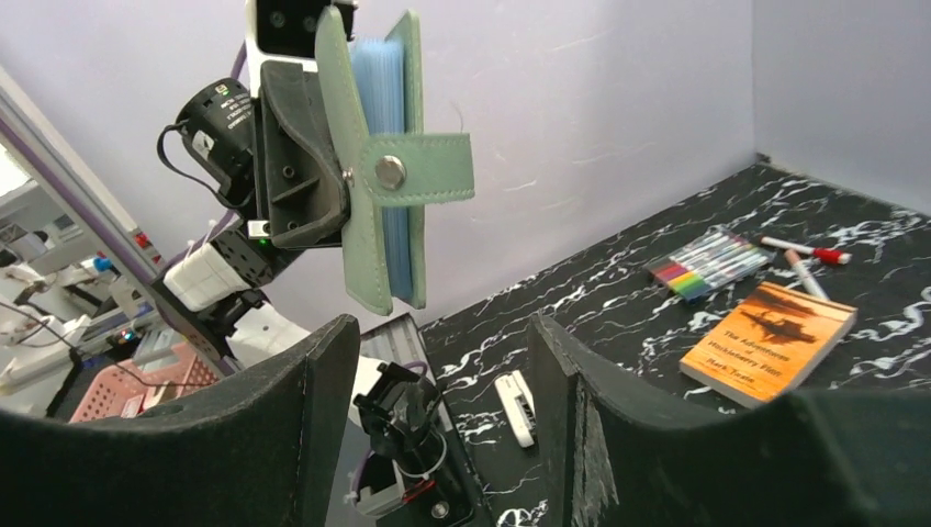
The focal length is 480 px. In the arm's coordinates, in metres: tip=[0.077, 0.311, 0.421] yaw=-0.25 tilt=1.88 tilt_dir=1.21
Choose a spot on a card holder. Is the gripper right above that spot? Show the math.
Card holder: at (408, 169)
Going straight down, the gripper lands: below the image
Offset right in the image ~ 0.005 m
Offset up in the image ~ 0.024 m
Image right, in the arm's axes = (cos(yaw), sin(yaw)) = (cos(-0.25), sin(-0.25)) = (0.969, -0.247)
Image up, in the arm's axes = (-sin(yaw), cos(yaw)) = (0.247, 0.969)
Move = offset right * image right + offset up * image up = 0.005 * (0.969, -0.247) + 0.024 * (0.247, 0.969) = (0.011, 0.022) m
Goal = tip + move = (0.077, 0.311) + (0.011, 0.022) = (0.088, 0.333) m
Distance to move = sqrt(0.011**2 + 0.022**2) = 0.025 m
Lined up (within 0.02 m)? 0.025 >= 0.02, so no
